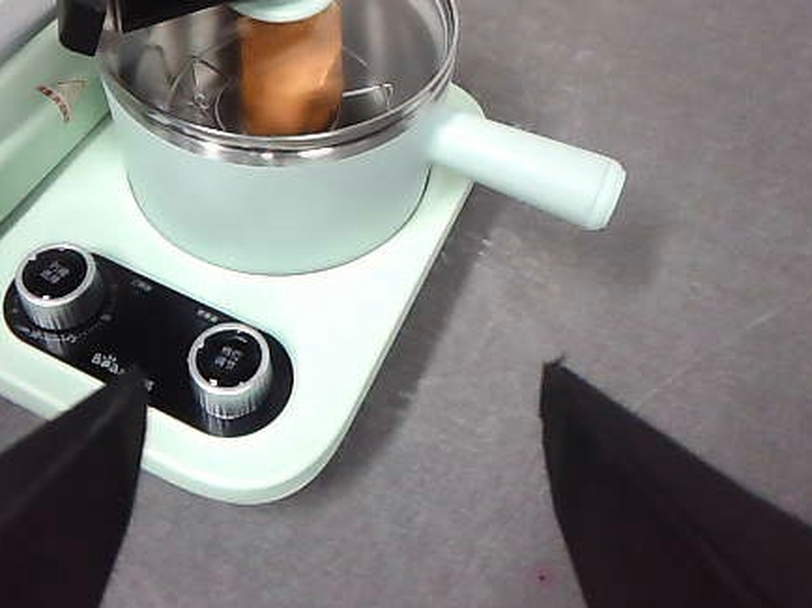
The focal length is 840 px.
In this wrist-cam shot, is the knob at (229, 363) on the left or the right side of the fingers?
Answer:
Left
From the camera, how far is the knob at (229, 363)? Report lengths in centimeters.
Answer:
Approximately 34 cm
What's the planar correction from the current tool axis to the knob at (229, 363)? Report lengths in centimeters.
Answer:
5 cm left; 11 cm down
